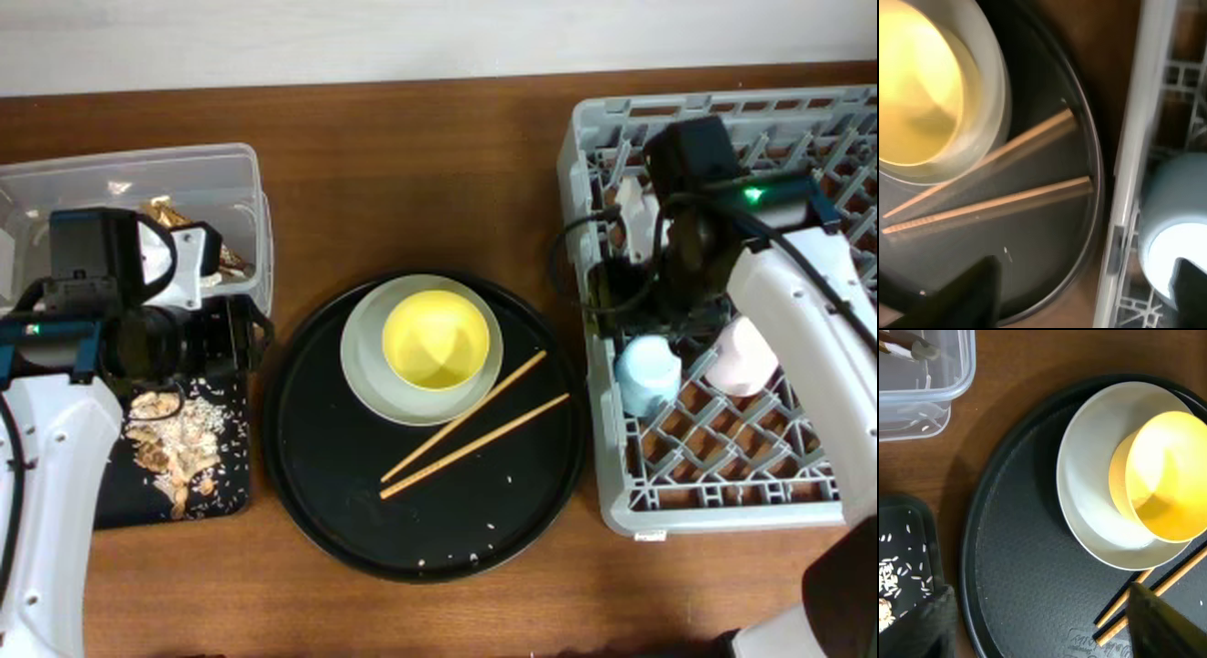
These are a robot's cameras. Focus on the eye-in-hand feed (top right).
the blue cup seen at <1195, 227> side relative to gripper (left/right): right
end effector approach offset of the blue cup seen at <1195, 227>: 0.043 m
